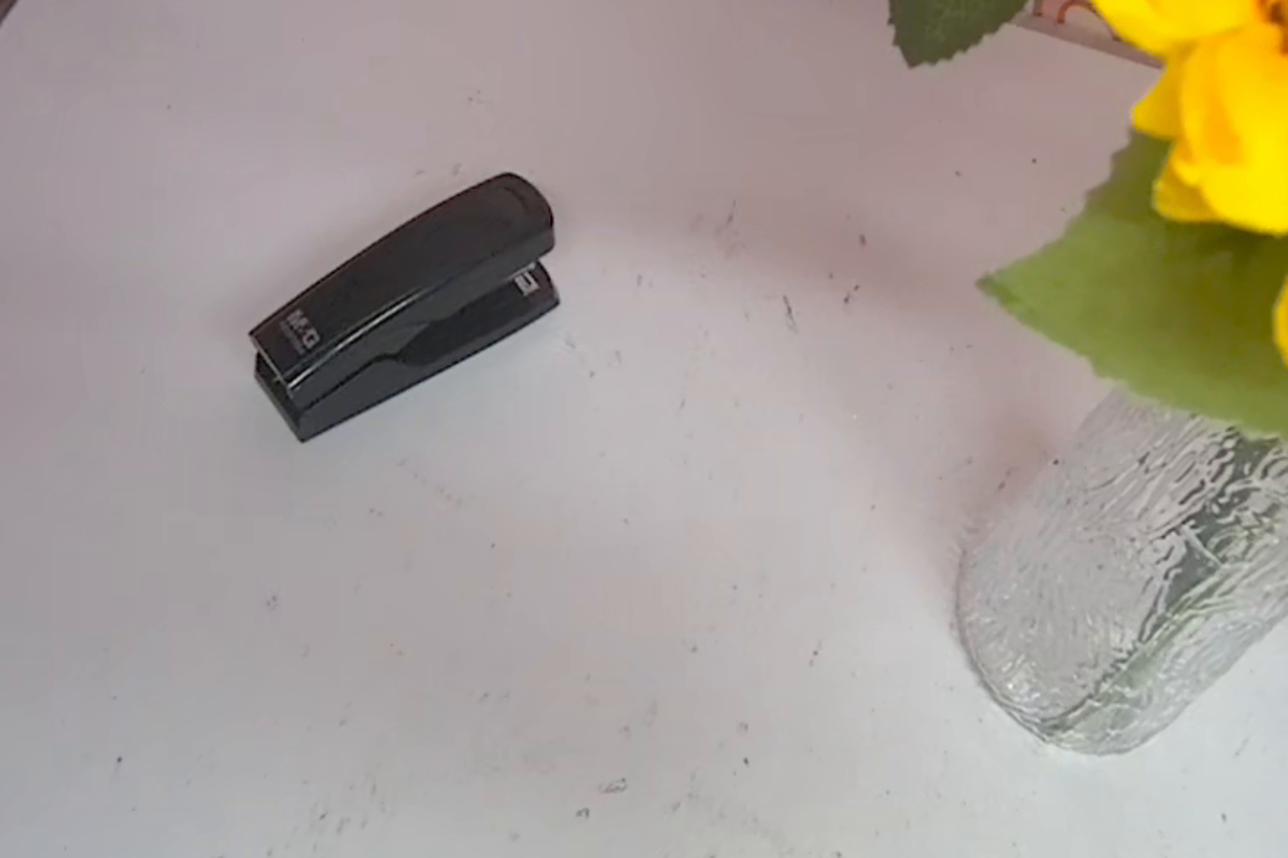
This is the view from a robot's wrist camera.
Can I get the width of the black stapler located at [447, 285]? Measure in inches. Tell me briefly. The real width of the black stapler located at [447, 285] is roughly 1.8 in.
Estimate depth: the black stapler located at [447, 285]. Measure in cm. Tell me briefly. The range from the camera to the black stapler located at [447, 285] is 38.6 cm.
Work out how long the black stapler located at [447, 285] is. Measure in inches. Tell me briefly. The real-world length of the black stapler located at [447, 285] comes to approximately 4.0 in.
